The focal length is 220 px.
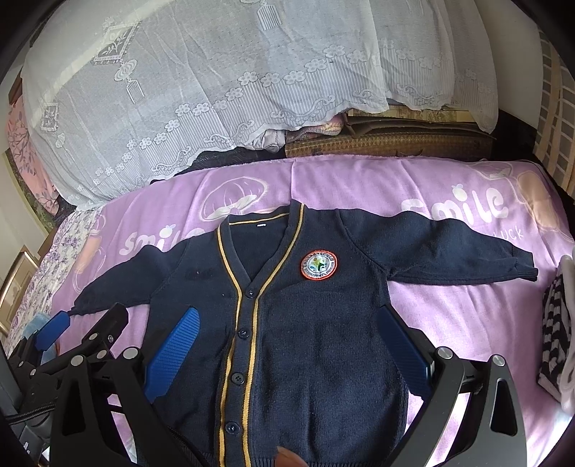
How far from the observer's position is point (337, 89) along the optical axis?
44.1 cm

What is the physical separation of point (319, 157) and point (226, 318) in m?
0.446

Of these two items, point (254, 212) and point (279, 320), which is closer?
point (279, 320)

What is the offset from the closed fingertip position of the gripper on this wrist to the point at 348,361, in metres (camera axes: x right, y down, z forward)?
(0.061, 0.087, 0.074)

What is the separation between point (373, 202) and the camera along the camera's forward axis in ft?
1.163

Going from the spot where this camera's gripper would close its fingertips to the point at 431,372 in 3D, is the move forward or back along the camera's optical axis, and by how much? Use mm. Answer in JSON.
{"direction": "back", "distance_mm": 70}

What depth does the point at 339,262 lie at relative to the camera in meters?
0.297

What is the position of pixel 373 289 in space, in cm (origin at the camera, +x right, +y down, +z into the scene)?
(10.3, 5.5, 25.3)

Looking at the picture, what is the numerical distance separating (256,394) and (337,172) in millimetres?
394

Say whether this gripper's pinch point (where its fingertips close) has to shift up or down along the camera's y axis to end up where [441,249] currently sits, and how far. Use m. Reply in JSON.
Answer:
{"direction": "up", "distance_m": 0.030}

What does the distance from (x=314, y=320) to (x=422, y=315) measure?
132 mm

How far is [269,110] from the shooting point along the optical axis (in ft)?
1.664

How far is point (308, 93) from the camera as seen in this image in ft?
1.503

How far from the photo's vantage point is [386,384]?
177 mm

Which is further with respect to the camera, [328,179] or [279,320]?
[328,179]

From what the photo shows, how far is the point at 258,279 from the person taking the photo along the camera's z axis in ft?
1.002

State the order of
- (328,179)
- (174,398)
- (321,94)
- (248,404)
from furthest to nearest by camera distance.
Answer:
(321,94) → (328,179) → (174,398) → (248,404)

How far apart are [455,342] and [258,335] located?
9.28 inches

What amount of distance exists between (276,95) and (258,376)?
0.585 metres

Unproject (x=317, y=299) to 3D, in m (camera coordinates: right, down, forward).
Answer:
(0.033, 0.067, 0.260)

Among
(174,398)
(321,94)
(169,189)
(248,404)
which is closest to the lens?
(248,404)

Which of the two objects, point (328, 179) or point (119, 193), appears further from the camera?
point (119, 193)

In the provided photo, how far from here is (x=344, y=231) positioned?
33.1cm

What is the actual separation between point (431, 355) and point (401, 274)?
0.212 metres

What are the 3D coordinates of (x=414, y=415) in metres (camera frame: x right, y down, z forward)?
(0.127, 0.173, 0.146)

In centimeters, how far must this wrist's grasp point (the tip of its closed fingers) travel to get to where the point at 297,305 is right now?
13.6

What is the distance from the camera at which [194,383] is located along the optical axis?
207 mm
